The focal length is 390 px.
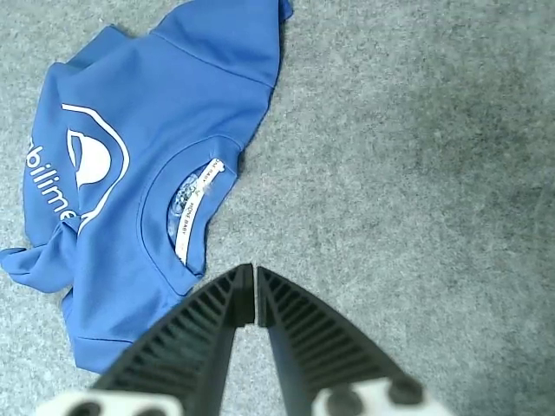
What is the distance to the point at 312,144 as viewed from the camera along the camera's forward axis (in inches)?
10.58

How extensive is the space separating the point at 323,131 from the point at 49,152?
0.20m

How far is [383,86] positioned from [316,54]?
0.163ft

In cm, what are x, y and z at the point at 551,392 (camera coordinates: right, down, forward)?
(18.6, 12.4, 25.7)

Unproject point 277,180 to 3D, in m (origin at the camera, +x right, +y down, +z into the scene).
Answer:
(0.006, -0.016, 0.273)

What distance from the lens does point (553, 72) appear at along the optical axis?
24.2 cm

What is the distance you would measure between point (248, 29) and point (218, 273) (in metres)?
0.17

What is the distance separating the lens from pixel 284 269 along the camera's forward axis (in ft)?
0.90

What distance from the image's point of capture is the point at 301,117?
0.27 meters

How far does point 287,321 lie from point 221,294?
0.02 m

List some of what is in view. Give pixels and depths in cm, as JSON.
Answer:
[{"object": "grey table", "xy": [416, 130], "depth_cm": 25.8}]

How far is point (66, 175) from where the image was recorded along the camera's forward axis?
29.0cm

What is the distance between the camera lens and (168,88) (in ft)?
0.91

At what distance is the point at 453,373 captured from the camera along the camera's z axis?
26.5 centimetres

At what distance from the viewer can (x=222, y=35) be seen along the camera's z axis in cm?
27.1
